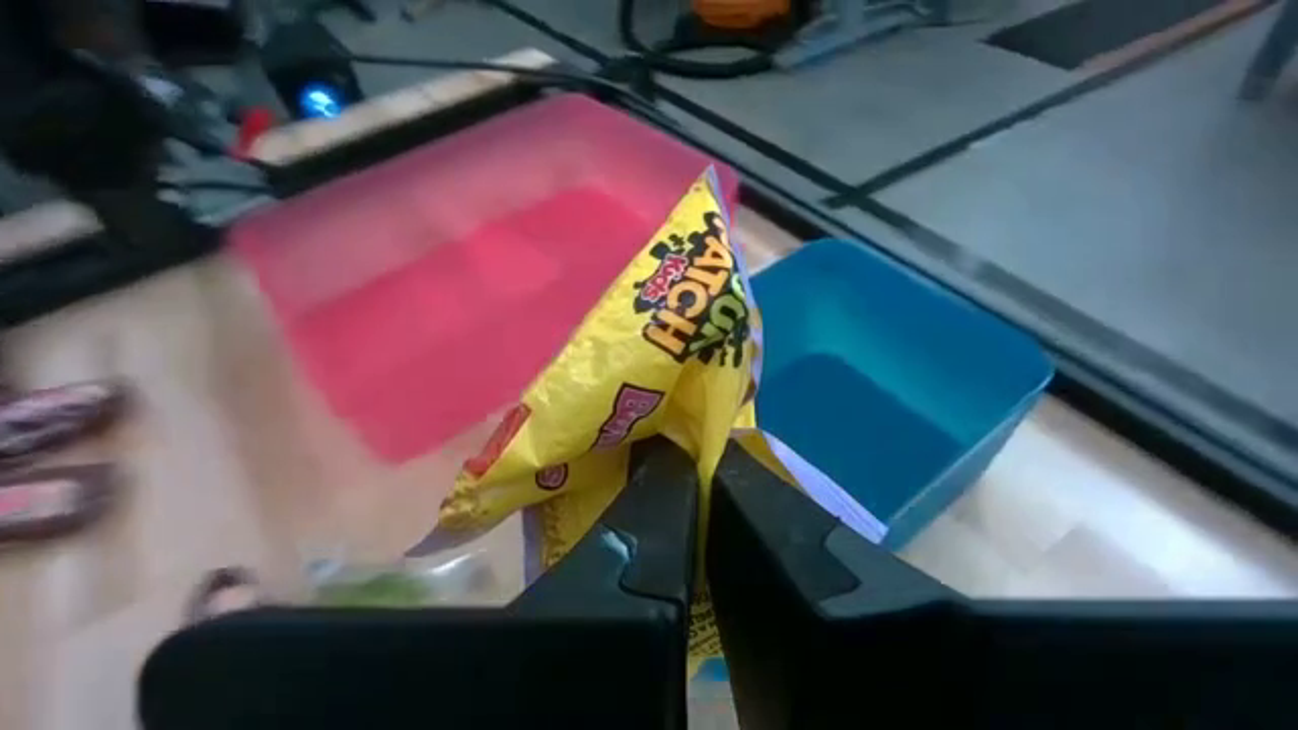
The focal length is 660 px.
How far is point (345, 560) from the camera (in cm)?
30.3
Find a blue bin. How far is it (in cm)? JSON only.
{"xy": [903, 378], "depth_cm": 33.1}
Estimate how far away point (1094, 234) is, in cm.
176.0
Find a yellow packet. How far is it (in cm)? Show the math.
Location: (652, 374)
Edge pixels: (567, 345), (714, 465)
Size in the image = √((714 - 567)² + (465 - 345)²) = 190 px
Real size ≈ 2.8 cm
Distance from the camera = focal length · real size / size in the image = 660 · 2.8 / 190 = 9.7 cm
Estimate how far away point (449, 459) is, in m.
0.339
